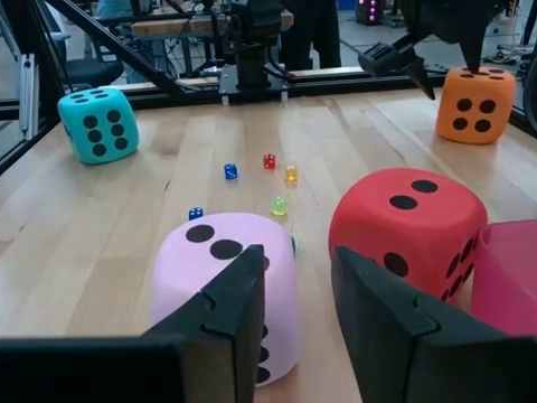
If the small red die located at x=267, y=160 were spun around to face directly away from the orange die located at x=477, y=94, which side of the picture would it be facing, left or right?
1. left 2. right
1. left
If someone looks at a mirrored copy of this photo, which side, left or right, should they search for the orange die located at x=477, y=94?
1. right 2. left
2. left
